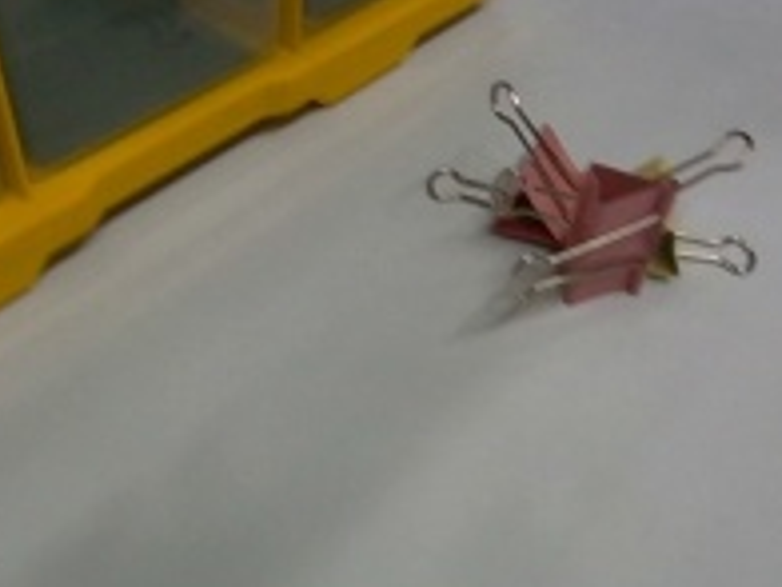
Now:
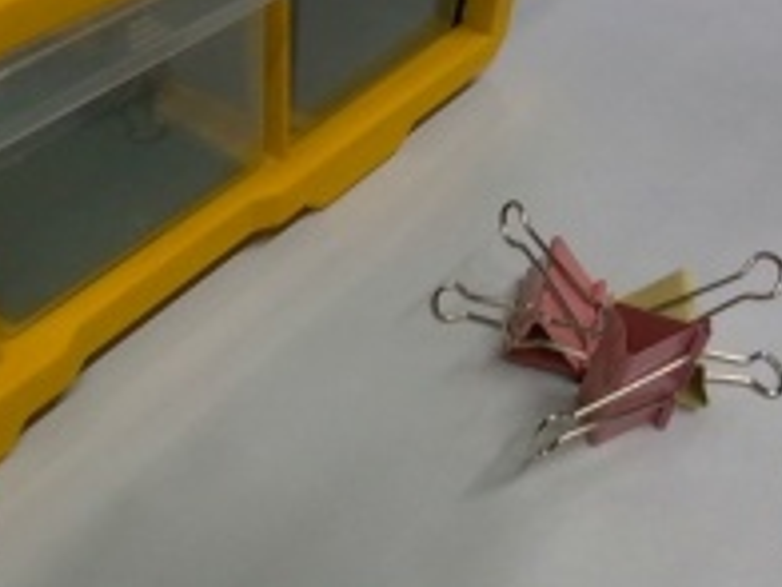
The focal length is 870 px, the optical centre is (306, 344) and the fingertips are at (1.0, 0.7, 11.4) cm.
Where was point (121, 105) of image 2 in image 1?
[148, 10]
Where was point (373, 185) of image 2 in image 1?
[379, 90]
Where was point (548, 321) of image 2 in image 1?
[531, 188]
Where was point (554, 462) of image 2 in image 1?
[532, 315]
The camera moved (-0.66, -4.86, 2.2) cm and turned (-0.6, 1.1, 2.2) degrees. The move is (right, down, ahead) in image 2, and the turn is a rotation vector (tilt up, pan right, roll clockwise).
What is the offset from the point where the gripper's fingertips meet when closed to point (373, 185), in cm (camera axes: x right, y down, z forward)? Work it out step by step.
Same point in image 1: (379, 90)
Lens distortion: small
With the camera's turn undone = (379, 90) rotated by (0.6, -1.1, -2.2) degrees = (352, 78)
Shift in y = 78 − 185 = -107 px
Pixels from centre = 78 − 344 = -266 px
Depth = (focal length × move down − pixels from centre × move ahead) / shift = (870 × (-4.86) − (-266) × 2.2) / (-107) = (-4228.2 − (-585.2)) / (-107) = -3643 / (-107) = 34.0 cm
Right of the camera = (x − centre x) × depth / focal length = (373 − 306) × 34.0 / 870 = 2.6 cm
Down from the camera = (y − centre y) × depth / focal length = (185 − 344) × 34.0 / 870 = -6.2 cm
Offset = (right, down, depth) − fingertips = (2.6, -6.2, 34.0) − (1.0, 0.7, 11.4) = (1.6, -6.9, 22.6) cm
Would the fingertips close on that exact spot? no
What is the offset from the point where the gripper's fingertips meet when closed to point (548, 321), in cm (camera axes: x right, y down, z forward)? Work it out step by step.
Same point in image 1: (531, 188)
Lens distortion: small
With the camera's turn undone = (531, 188) rotated by (0.6, -1.1, -2.2) degrees = (507, 171)
Shift in y = 171 − 321 = -150 px
Pixels from centre = 171 − 344 = -173 px
Depth = (focal length × move down − pixels from centre × move ahead) / shift = (870 × (-4.86) − (-173) × 2.2) / (-150) = (-4228.2 − (-380.6)) / (-150) = -3847.6 / (-150) = 25.7 cm
Right of the camera = (x − centre x) × depth / focal length = (548 − 306) × 25.7 / 870 = 7.1 cm
Down from the camera = (y − centre y) × depth / focal length = (321 − 344) × 25.7 / 870 = -0.7 cm
Offset = (right, down, depth) − fingertips = (7.1, -0.7, 25.7) − (1.0, 0.7, 11.4) = (6.1, -1.4, 14.3) cm
Would the fingertips close on that exact spot? no
